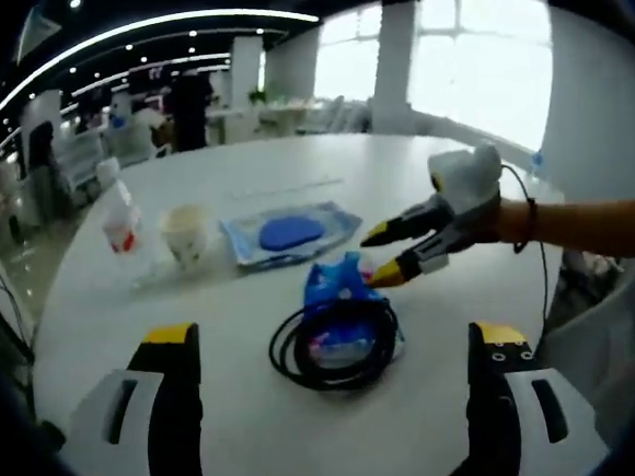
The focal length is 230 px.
Operator: please estimate depth for the spot at pixel column 425, row 141
I need it in m. Format: JSON
Robot: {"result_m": 1.31}
Operator: Find the difference in distance from the camera, the spot at pixel column 301, row 178 versus the spot at pixel column 390, row 297. I need it in m. Format: JSON
Robot: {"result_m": 0.32}
Operator: From where the camera is, is the spot at pixel column 431, row 53 the more distant one compared to the spot at pixel column 250, row 295? Format: JSON
Robot: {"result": true}
Operator: distance from camera to the spot at pixel column 339, row 127? I need it in m. Format: JSON
Robot: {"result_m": 2.19}
Operator: Checking: how far is the spot at pixel column 227, row 41 from my camera right now? I need it in m. Format: JSON
Robot: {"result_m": 3.80}
Operator: How far apart are the spot at pixel column 431, row 53 and the spot at pixel column 227, row 41 in real space, point to point? I need it in m. Format: JSON
Robot: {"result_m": 4.86}
